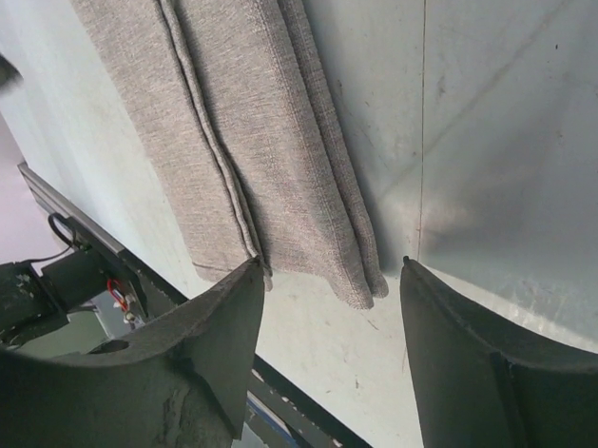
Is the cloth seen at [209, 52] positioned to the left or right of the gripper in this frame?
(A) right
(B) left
(B) left
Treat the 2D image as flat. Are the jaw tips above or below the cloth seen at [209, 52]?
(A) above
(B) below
(B) below
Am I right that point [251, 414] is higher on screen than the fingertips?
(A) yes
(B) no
(B) no
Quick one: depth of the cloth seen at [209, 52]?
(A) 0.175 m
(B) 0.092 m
(A) 0.175 m
